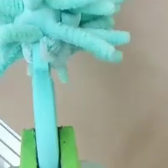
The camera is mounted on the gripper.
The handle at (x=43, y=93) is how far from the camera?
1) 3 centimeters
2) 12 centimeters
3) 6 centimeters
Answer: 2
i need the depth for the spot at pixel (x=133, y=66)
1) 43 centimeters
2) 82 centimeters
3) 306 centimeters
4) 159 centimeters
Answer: 1
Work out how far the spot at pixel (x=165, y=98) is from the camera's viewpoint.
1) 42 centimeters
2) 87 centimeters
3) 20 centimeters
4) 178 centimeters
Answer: 1
